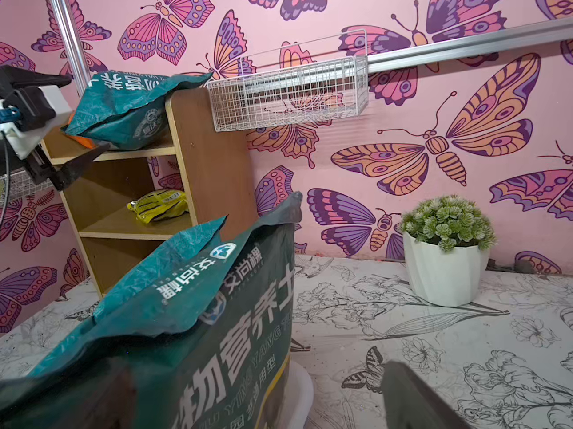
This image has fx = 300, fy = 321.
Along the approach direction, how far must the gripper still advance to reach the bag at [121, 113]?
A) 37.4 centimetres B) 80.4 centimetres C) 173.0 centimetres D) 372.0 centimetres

A

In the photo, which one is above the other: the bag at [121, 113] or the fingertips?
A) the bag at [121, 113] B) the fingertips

A

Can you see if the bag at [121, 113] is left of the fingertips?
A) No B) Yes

B

